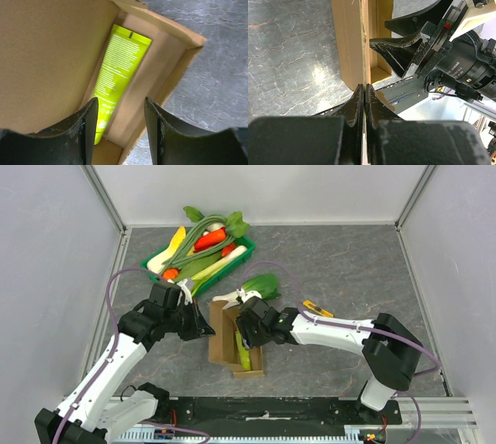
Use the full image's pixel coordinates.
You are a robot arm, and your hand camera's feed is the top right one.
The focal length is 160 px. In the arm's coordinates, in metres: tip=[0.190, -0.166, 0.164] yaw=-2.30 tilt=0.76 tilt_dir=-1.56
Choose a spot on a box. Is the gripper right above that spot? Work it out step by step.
Box: at (344, 29)
Going straight down, the gripper lands at: (310, 50)
Offset right in the image ≈ 0.044 m
Offset up in the image ≈ 0.034 m
Image right, in the arm's axes = (cos(yaw), sin(yaw)) = (cos(-2.30), sin(-2.30)) = (-0.666, -0.746)
Image up, in the arm's axes = (-sin(yaw), cos(yaw)) = (0.746, -0.666)
Move = offset right · image right + offset up · image up = 0.044 · (-0.666, -0.746) + 0.034 · (0.746, -0.666) = (-0.004, -0.055) m
New position = tip + move = (0.190, -0.166) + (-0.004, -0.055) = (0.186, -0.221) m
Distance to move = √((-0.004)² + (-0.055)²) = 0.055 m
Lined up (within 0.02 m)? 0.055 ≥ 0.02, so no
